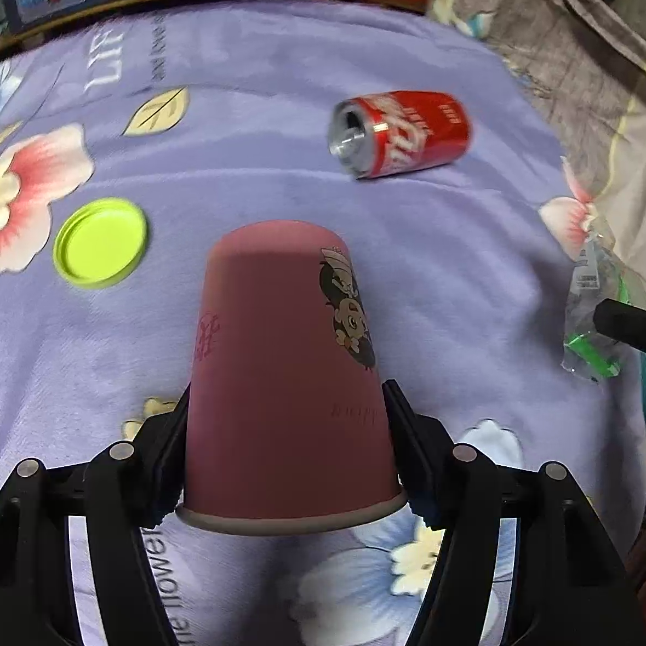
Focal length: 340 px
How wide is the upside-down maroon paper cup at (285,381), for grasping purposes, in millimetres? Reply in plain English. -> The width across the upside-down maroon paper cup at (285,381) works out to 54 millimetres.
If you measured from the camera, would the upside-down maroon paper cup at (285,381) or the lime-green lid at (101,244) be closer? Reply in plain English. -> Looking at the upside-down maroon paper cup at (285,381) and the lime-green lid at (101,244), what sits nearer the lens is the upside-down maroon paper cup.
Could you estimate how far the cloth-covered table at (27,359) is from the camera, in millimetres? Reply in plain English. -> Along the camera's viewing axis, the cloth-covered table at (27,359) is 139 millimetres out.
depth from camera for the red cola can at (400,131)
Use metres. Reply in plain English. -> The red cola can at (400,131) lies at roughly 0.178 metres from the camera.
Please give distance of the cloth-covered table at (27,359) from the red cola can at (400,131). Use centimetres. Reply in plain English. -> The distance separating the cloth-covered table at (27,359) and the red cola can at (400,131) is roughly 25.1 centimetres.
